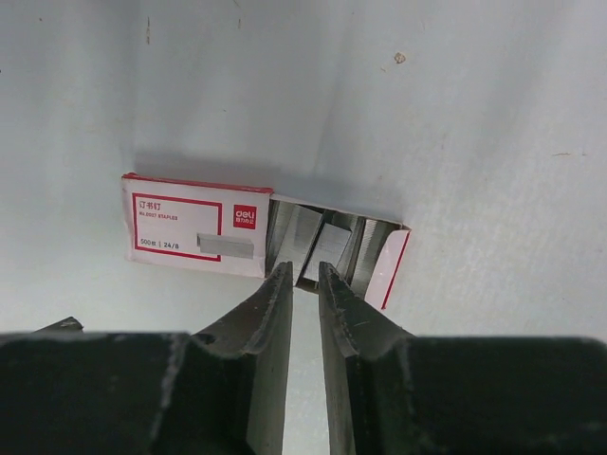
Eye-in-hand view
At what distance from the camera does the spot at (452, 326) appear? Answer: ~167 millimetres
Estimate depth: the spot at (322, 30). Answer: ~144 millimetres
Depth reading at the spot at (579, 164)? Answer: ~142 millimetres
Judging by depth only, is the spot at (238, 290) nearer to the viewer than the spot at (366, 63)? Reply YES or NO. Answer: NO
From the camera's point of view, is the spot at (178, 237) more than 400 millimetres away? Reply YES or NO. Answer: NO
